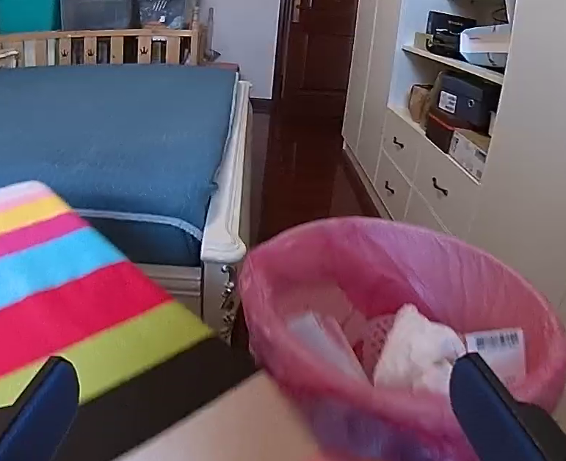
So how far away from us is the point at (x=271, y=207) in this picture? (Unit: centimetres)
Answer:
226.6
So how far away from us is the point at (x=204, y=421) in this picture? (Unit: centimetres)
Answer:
22.5
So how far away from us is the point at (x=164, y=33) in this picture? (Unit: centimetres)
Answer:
287.7
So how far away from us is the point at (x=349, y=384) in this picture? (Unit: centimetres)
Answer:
21.9
